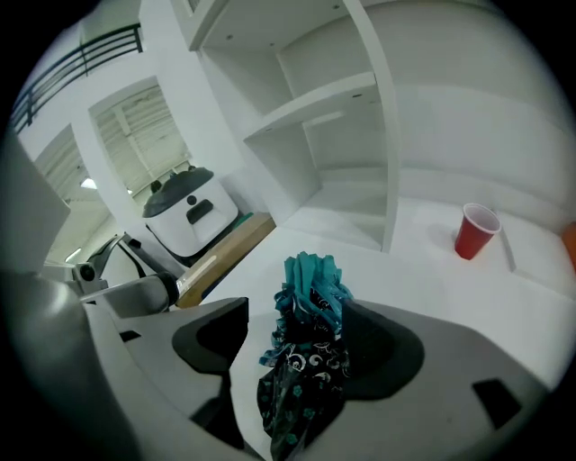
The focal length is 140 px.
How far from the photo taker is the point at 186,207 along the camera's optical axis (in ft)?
2.148

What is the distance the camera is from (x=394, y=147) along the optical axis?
118 millimetres

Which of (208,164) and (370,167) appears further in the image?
(208,164)

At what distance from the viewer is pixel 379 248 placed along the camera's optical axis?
22.7cm

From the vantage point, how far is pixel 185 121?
83.8 centimetres

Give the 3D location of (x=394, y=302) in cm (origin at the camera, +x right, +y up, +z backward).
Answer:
(14.3, -10.1, -15.1)

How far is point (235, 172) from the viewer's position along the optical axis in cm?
86.7

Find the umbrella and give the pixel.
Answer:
(310, 352)

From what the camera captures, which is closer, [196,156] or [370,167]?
[370,167]

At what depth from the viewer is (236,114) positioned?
0.228m

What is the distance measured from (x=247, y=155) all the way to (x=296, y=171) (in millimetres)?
163

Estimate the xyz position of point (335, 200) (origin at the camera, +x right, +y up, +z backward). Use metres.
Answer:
(0.133, 0.093, -0.402)

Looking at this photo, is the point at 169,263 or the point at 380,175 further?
the point at 169,263

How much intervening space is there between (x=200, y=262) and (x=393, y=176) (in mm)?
758

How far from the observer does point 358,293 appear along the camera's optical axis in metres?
0.184

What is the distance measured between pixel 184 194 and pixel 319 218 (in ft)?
2.450

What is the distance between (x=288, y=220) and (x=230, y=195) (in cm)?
88.9

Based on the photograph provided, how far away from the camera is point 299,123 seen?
14.36 inches
